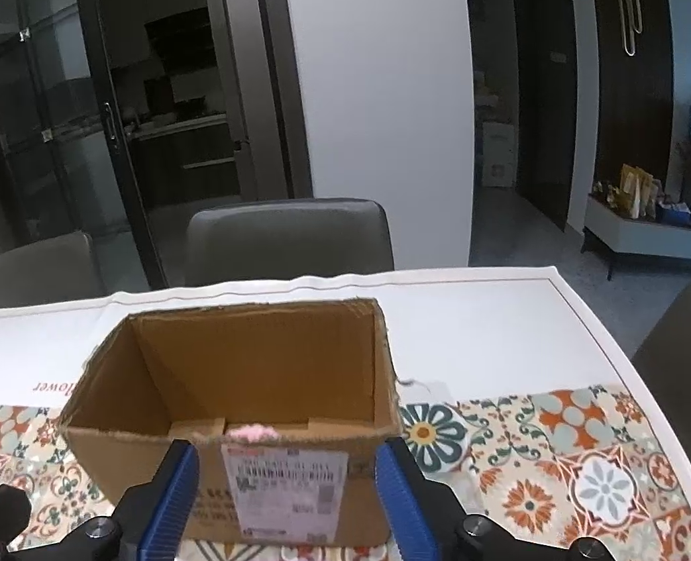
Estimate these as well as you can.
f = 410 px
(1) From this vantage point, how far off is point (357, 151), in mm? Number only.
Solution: 1353
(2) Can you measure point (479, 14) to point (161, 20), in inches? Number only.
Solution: 105.3
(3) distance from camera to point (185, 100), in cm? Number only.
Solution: 322.7
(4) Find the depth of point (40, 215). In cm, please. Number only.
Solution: 149.8
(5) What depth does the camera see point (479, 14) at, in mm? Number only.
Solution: 2901
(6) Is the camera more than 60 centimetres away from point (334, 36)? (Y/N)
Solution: Y
